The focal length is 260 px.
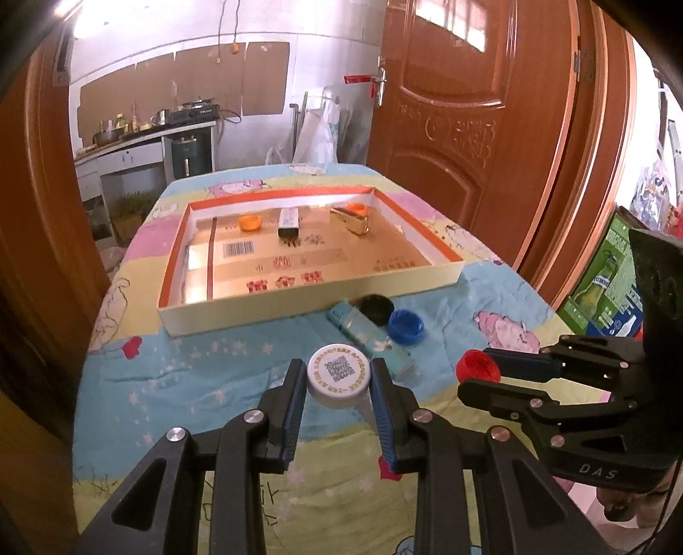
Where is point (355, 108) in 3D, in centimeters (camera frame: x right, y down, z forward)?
(11.2, -132.9, 148.5)

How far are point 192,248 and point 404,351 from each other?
0.857 feet

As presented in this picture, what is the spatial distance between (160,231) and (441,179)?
2.562 ft

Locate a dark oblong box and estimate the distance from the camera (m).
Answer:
[288, 221], 0.318 m

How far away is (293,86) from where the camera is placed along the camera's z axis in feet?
5.093

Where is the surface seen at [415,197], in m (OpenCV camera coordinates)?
(0.162, -0.215, 0.512)

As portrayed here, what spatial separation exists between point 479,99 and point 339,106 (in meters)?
1.025

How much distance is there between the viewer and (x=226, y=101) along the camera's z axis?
1430mm

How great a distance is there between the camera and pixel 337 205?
40.6 cm

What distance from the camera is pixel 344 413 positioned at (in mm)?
163

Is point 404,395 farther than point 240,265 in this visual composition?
No

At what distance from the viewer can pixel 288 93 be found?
5.174 ft

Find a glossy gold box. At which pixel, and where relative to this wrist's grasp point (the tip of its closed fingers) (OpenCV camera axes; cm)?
[354,221], offset (1.9, -13.4, 19.8)

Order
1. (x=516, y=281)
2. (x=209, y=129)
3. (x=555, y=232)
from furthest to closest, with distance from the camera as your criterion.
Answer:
(x=209, y=129) → (x=555, y=232) → (x=516, y=281)

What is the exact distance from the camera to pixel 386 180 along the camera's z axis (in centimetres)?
58.4

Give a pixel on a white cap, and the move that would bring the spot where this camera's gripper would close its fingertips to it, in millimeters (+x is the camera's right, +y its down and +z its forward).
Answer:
(339,375), offset (0, -1, -16)

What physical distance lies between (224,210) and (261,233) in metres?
0.093

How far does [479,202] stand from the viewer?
2.055 ft

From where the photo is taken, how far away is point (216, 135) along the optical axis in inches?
52.06

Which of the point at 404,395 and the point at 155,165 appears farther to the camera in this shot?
the point at 155,165
